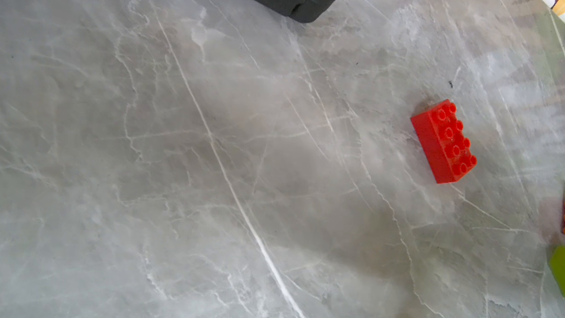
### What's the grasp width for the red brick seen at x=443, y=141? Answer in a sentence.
Side to side, the width of the red brick seen at x=443, y=141 is about 38mm.

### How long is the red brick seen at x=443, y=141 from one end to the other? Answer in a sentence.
The actual length of the red brick seen at x=443, y=141 is close to 64mm.

